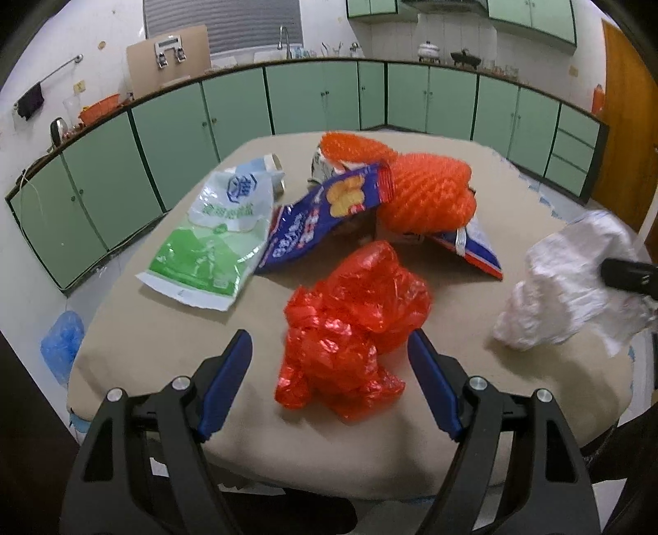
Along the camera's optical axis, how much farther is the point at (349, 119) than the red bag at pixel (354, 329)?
72.4 inches
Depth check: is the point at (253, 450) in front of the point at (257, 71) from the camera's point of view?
yes
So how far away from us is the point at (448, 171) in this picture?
6.3 inches
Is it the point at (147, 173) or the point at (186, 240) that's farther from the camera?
the point at (147, 173)
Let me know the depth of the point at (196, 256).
8.1 inches
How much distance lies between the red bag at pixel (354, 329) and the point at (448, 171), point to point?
5.1 inches
